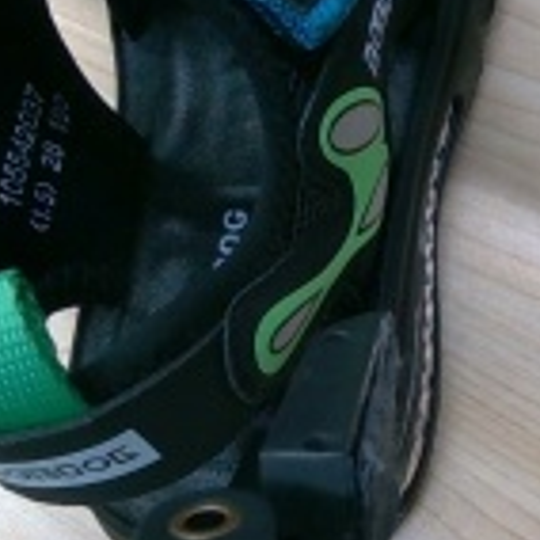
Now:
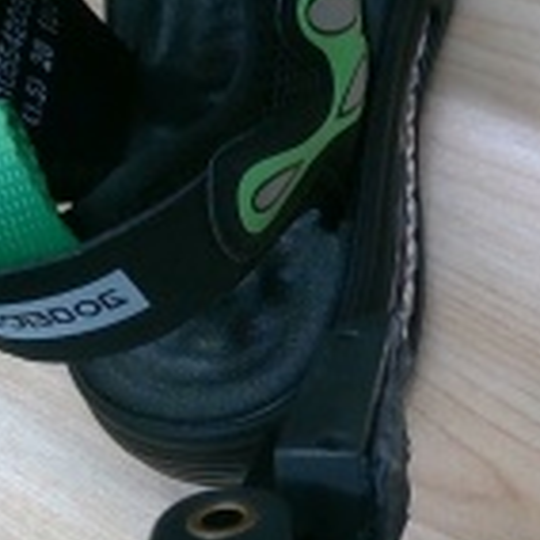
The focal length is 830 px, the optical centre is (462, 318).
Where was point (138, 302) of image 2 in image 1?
[149, 455]
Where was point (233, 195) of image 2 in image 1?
[251, 341]
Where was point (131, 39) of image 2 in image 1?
[142, 126]
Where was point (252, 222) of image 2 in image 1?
[268, 364]
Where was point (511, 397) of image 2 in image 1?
[526, 502]
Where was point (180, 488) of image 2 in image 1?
out of view
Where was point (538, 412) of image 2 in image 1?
out of view
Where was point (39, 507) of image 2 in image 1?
out of view
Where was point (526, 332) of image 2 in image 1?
out of view
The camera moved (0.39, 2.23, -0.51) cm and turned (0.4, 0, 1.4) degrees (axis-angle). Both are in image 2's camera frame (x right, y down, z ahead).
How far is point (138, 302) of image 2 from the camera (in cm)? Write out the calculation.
Match in image 1: (149, 455)
Lens distortion: small
Corrected for the turn = (149, 455) rotated by (-0.4, 0, -1.4) degrees = (152, 469)
Disparity in y = 469 − 302 = 167 px
Pixels from centre = 469 − 318 = 151 px
Depth = (focal length × move down − pixels from centre × move ahead) / disparity = (830 × 2.23 − 151 × (-0.51)) / 167 = (1850.9 − (-77.01)) / 167 = 1927.91 / 167 = 11.5 cm
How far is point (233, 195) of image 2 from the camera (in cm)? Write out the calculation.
Match in image 1: (251, 341)
Lens distortion: small
Corrected for the turn = (251, 341) rotated by (-0.4, 0, -1.4) degrees = (252, 352)
Disparity in y = 352 − 195 = 157 px
Pixels from centre = 352 − 318 = 34 px
Depth = (focal length × move down − pixels from centre × move ahead) / disparity = (830 × 2.23 − 34 × (-0.51)) / 157 = (1850.9 − (-17.34)) / 157 = 1868.24 / 157 = 11.9 cm
